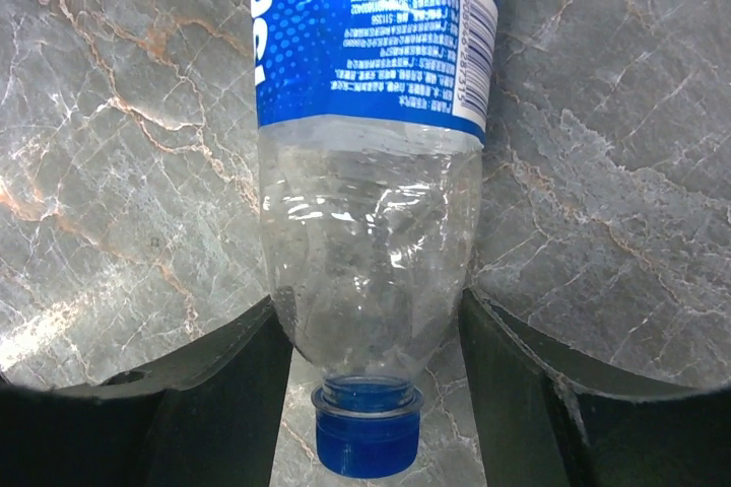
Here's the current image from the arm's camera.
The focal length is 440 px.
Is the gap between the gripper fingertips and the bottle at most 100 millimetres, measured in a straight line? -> Yes
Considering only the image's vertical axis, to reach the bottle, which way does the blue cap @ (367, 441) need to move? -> Up
